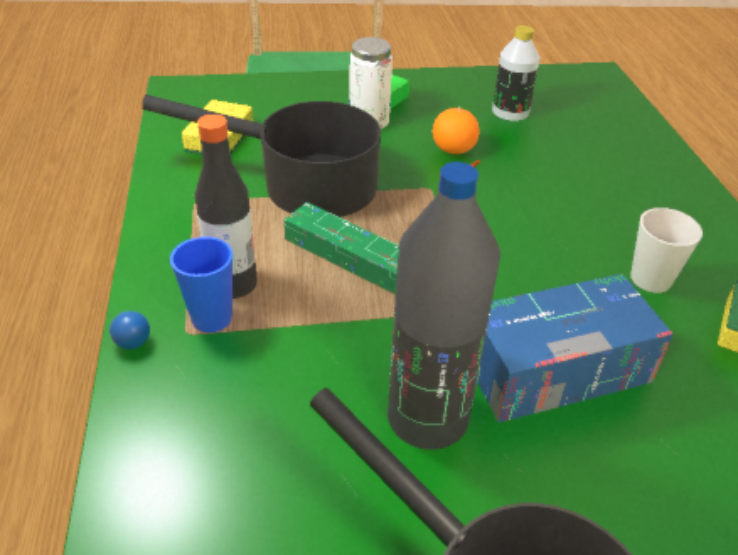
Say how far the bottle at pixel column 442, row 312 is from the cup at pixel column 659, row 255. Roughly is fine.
40 centimeters
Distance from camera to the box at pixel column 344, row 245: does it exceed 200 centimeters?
Nope
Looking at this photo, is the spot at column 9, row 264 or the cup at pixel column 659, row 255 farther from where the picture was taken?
The spot at column 9, row 264
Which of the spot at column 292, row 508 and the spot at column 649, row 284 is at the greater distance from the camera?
The spot at column 649, row 284
